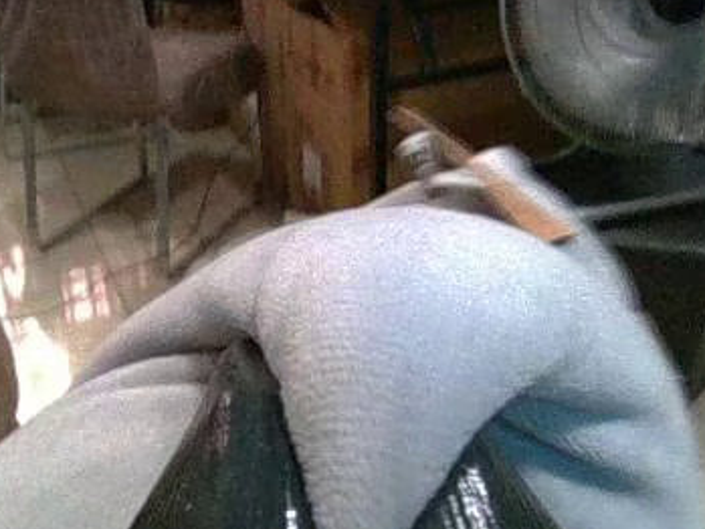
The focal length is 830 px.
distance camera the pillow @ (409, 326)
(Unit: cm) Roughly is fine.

7

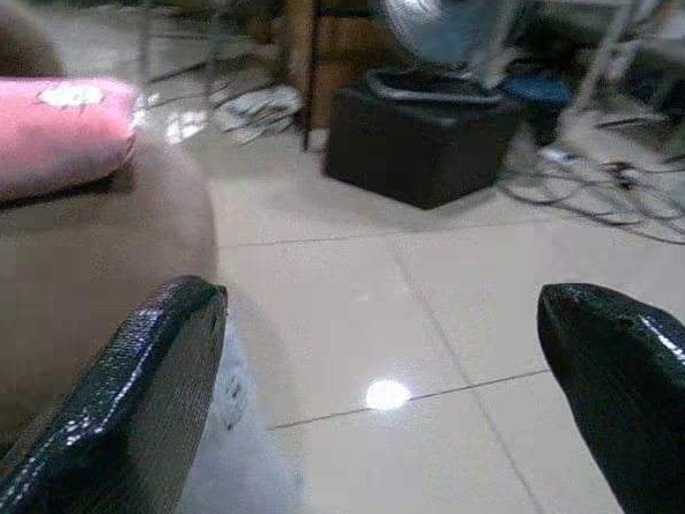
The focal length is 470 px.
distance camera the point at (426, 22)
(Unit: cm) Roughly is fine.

121

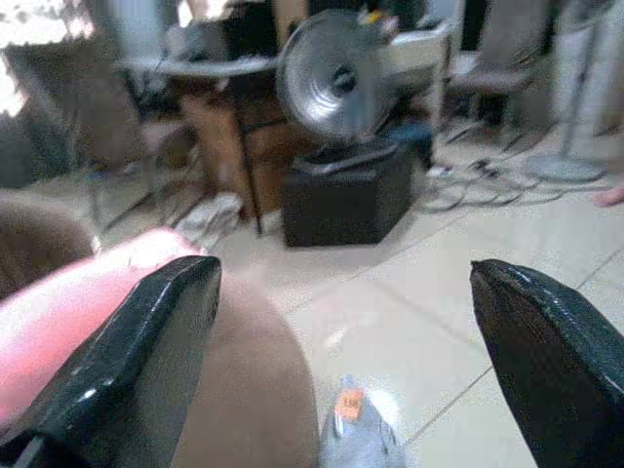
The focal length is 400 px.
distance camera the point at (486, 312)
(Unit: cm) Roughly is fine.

10

